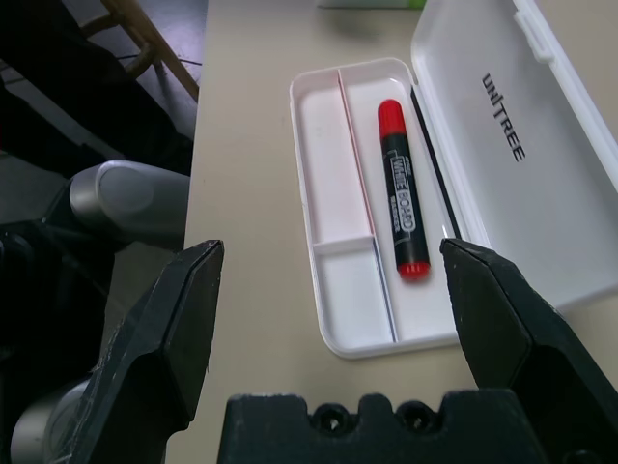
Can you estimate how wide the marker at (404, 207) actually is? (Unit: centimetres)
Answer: 1.6cm
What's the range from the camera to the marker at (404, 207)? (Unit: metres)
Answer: 0.219m
